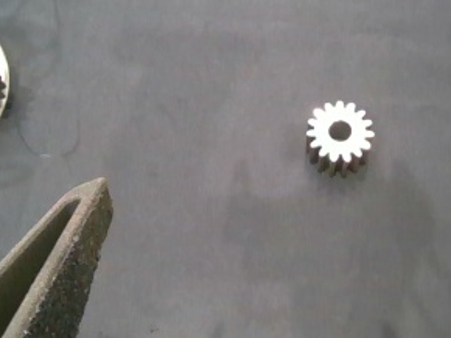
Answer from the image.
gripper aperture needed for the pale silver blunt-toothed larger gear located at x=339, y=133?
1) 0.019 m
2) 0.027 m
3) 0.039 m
3

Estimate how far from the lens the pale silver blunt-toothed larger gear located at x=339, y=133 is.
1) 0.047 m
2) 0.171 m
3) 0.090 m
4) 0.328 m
4

